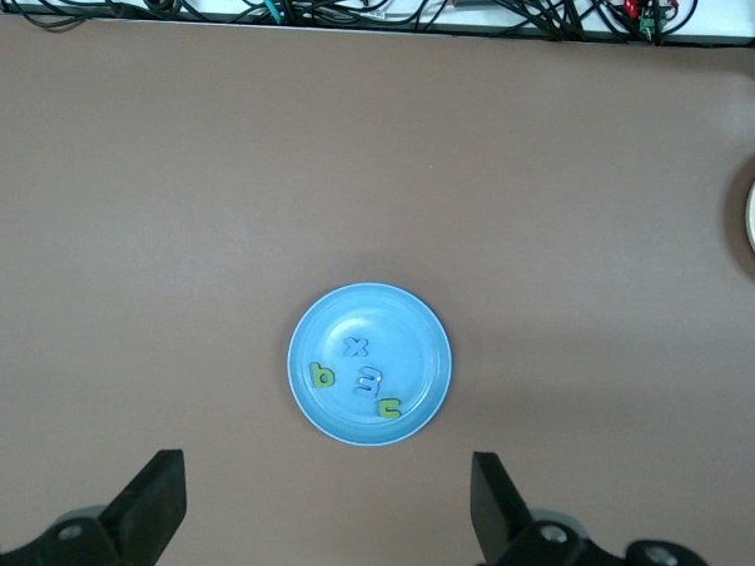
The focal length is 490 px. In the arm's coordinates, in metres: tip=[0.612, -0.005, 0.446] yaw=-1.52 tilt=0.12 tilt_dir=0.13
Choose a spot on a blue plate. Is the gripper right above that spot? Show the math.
Blue plate: pixel (369, 353)
Where the gripper would land: (354, 355)
Offset right in the picture ≈ 0.019 m
Offset up in the picture ≈ 0.002 m
Picture right, in the arm's axes = (cos(yaw), sin(yaw)) = (cos(-1.52), sin(-1.52)) = (0.051, -0.999)
Picture up, in the arm's axes = (-sin(yaw), cos(yaw)) = (0.999, 0.051)
Move = offset right · picture right + offset up · picture up = 0.019 · (0.051, -0.999) + 0.002 · (0.999, 0.051) = (0.003, -0.019) m
Goal = tip + move = (0.612, -0.005) + (0.003, -0.019) = (0.615, -0.024) m
Distance to move = √(0.003² + (-0.019)²) = 0.019 m
Lined up (within 0.02 m)? 0.019 < 0.02, so yes
